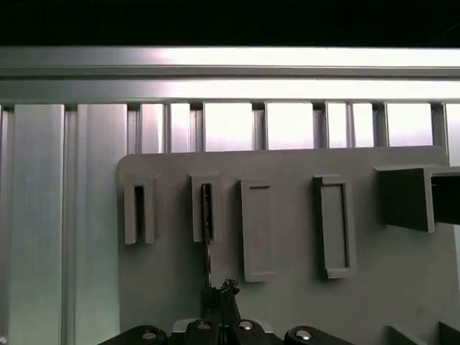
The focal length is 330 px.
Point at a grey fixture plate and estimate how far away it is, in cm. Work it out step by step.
Pixel: (393, 274)
Opposite edges: (119, 257), (454, 248)
Apparent size = √((454 - 119)² + (257 - 248)²) = 335 px
True size ≈ 20.7 cm
Distance = focal length · true size / apparent size = 330 · 20.7 / 335 = 20.4 cm
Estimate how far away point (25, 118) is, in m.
0.203
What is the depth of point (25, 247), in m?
0.199
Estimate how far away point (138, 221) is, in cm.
18.0
